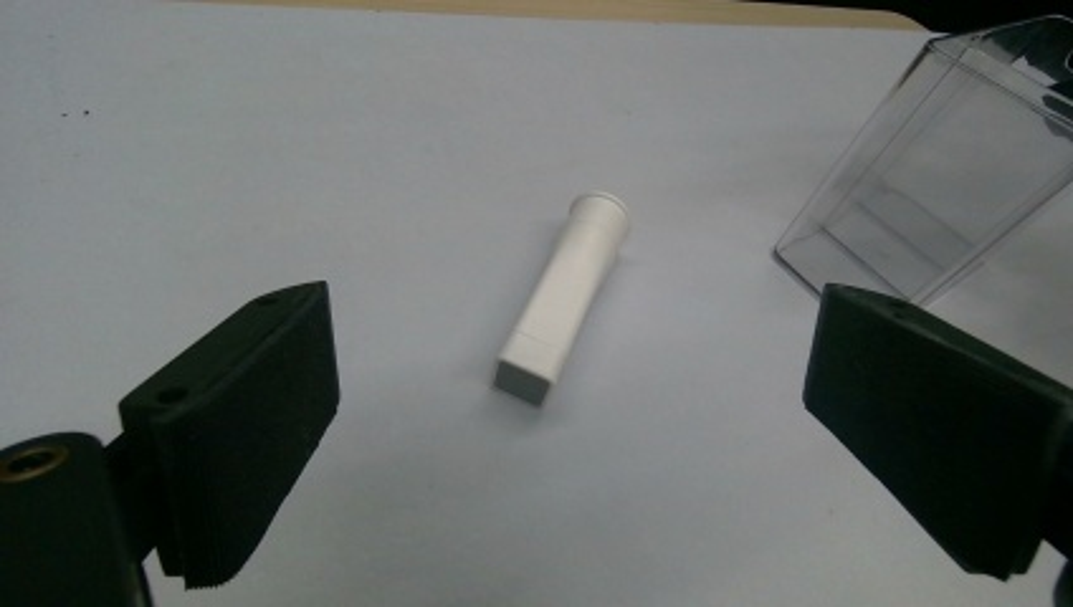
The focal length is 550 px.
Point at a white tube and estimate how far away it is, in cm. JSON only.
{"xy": [537, 347], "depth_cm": 17.5}
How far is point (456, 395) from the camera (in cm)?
18.1
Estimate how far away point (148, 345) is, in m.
0.17
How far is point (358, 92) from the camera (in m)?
0.28
